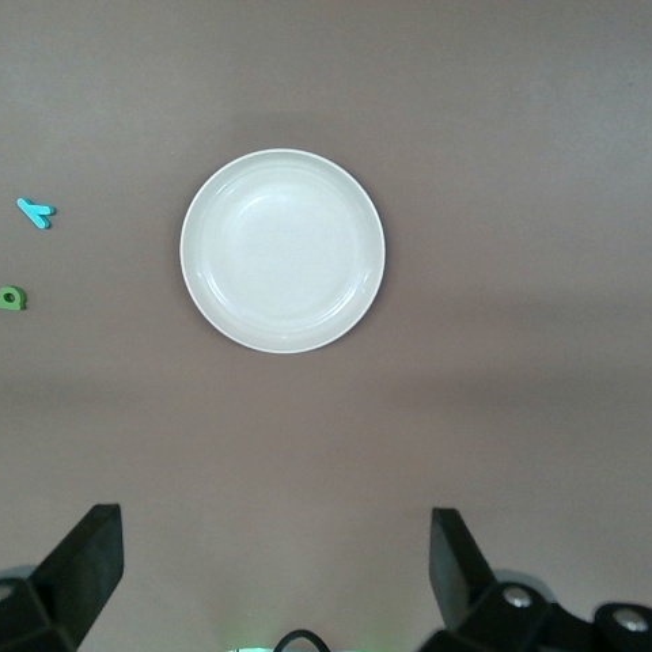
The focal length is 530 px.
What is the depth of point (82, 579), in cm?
12.4
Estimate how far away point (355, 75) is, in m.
0.488
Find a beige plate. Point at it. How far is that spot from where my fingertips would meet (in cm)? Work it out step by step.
Where the fingertips would meet: pixel (281, 519), depth ≈ 16.4 cm
Beige plate: pixel (284, 251), depth ≈ 52.6 cm
Ahead = object depth − fingertip depth = 52.6 − 16.4 = 36.2 cm
Right of the fingertips ≈ -2.1 cm
Down from the fingertips ≈ -13.6 cm
Straight-line distance = √(ahead² + right² + down²) = √(36.2² + (-2.1)² + (-13.6)²) = 38.7 cm
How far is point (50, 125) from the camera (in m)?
0.502
